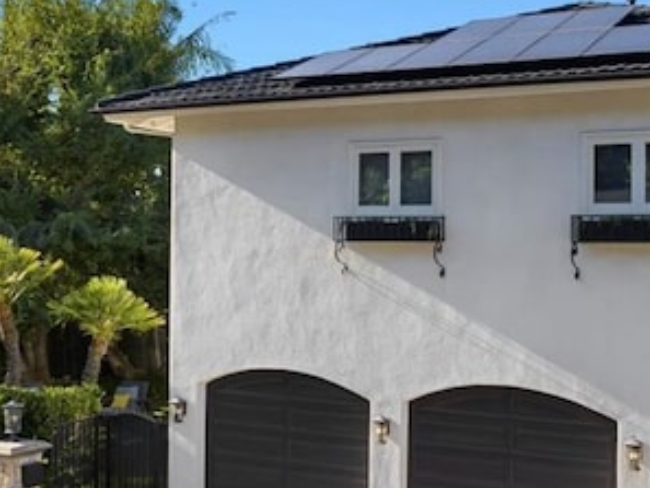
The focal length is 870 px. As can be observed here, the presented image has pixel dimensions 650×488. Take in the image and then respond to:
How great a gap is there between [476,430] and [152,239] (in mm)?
10312

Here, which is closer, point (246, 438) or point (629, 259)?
point (629, 259)

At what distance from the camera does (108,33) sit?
1944 centimetres

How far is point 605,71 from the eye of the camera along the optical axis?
8.21m

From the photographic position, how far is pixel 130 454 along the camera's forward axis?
467 inches

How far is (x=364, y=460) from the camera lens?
10058 millimetres

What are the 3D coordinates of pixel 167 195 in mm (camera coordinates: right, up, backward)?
(-3351, 1035, -18992)

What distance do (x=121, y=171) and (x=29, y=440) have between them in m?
8.96

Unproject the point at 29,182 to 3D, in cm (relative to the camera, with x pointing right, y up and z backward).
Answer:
(-601, 125, -1834)

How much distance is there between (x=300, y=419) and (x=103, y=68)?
10772mm

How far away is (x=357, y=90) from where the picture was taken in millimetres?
9489

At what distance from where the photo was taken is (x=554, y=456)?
8941 millimetres

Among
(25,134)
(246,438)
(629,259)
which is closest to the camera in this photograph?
(629,259)

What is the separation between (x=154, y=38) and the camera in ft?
65.8

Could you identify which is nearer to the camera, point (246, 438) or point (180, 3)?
point (246, 438)

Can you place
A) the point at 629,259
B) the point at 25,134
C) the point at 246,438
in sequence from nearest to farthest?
1. the point at 629,259
2. the point at 246,438
3. the point at 25,134

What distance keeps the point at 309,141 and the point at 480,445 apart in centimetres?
406

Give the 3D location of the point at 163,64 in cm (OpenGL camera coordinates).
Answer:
(-359, 403, -1985)

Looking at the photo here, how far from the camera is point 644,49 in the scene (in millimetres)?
8387

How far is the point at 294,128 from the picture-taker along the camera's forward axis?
1055 centimetres

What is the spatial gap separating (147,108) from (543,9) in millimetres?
5640

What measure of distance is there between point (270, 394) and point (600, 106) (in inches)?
205

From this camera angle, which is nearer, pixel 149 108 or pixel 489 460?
pixel 489 460
